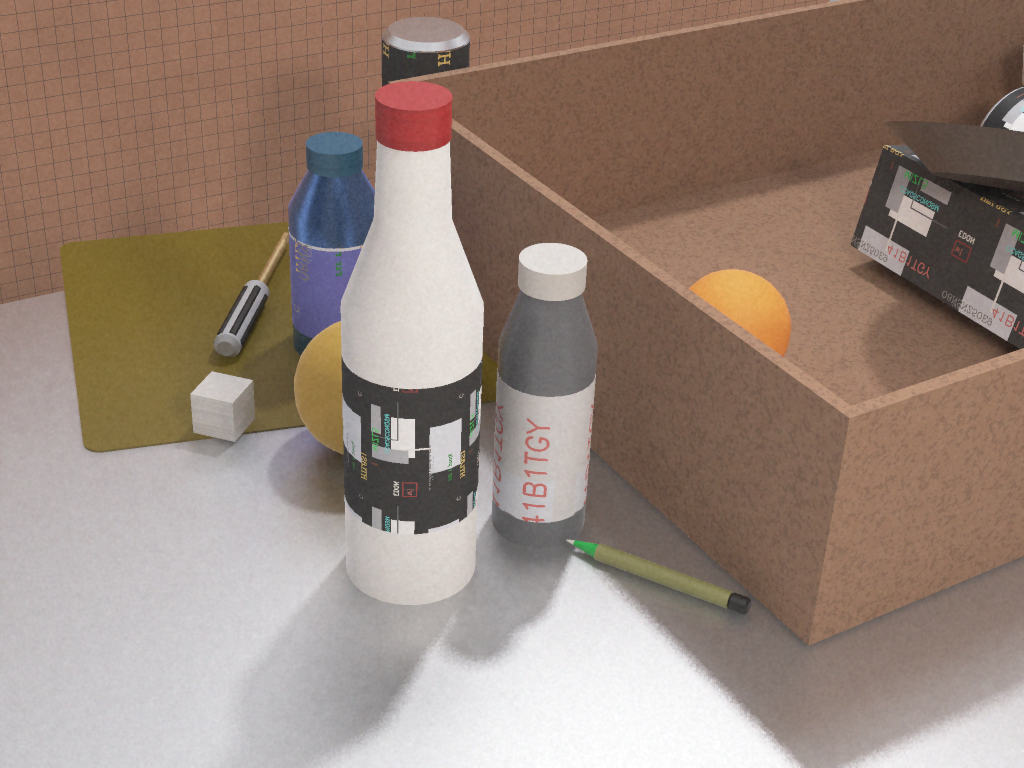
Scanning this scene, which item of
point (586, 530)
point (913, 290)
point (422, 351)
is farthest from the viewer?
point (913, 290)

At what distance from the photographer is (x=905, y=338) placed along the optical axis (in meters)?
0.930

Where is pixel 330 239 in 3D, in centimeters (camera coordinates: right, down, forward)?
(-9.6, -7.6, 84.5)

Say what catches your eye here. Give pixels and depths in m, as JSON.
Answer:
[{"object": "cube", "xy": [223, 406], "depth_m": 0.809}, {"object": "bottle", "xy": [411, 367], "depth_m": 0.651}]

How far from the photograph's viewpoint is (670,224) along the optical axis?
1.045 meters

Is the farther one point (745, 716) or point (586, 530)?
point (586, 530)

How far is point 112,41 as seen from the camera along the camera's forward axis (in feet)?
4.017

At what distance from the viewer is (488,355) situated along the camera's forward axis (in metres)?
0.901

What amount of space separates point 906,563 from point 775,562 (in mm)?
59

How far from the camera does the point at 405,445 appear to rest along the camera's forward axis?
0.671 metres

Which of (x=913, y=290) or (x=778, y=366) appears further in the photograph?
(x=913, y=290)

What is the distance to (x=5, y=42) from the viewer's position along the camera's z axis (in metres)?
1.183

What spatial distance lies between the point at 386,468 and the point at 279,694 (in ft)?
0.341

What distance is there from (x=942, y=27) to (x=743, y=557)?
56.3 cm

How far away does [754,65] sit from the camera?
1.059 m

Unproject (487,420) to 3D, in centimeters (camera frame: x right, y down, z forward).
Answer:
(-1.3, 1.9, 84.7)

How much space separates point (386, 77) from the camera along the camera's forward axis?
0.963 meters

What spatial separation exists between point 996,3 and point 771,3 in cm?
41.3
